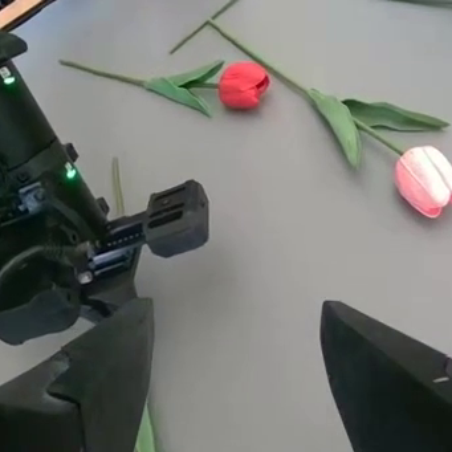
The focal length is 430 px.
In the wrist camera view, aligning the jaws with the green flower stem at (294, 84) takes a move of 7.1 cm right and 5.3 cm up.
The side of the gripper that the small pink bud at (430, 187) is on is the right.
The in-plane displacement between the gripper axis and the leaf at (379, 114) amounts to 12.3 cm right and 3.3 cm up.
The remaining forward travel before the fingers are even with the leaf at (379, 114) is 23.7 cm.
To be level with the small pink bud at (430, 187), the gripper must still advance 16.1 cm.
The approach depth from the fingertips to the green flower stem at (294, 84) is about 30.3 cm.
